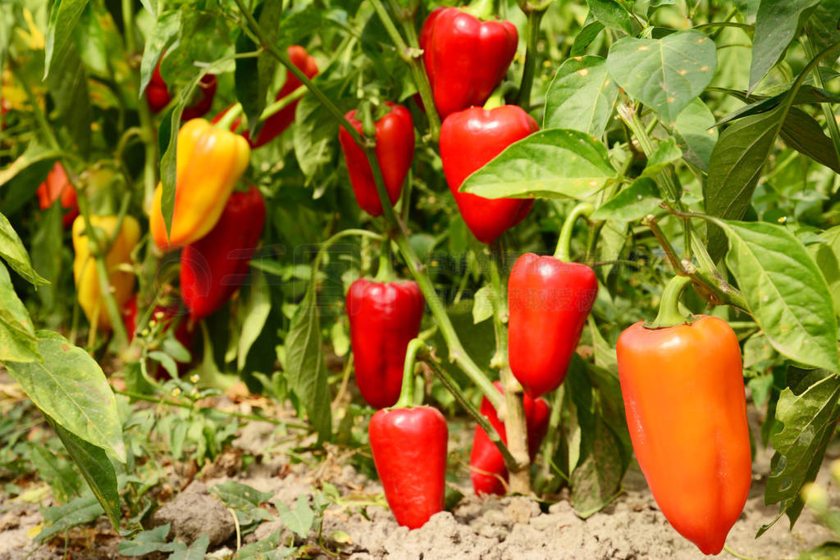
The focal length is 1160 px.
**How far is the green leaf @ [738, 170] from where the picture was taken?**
0.691m

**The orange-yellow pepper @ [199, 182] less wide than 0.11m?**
yes

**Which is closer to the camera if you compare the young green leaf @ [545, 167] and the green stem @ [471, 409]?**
the young green leaf

